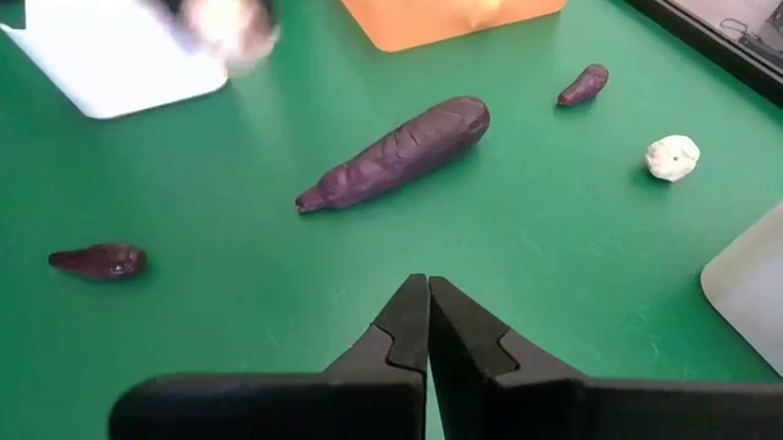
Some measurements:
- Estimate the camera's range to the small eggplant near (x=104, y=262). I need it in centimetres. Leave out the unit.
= 24.3
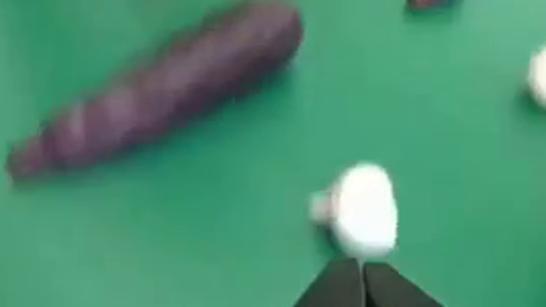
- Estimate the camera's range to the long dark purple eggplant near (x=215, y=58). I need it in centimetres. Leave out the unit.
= 32.0
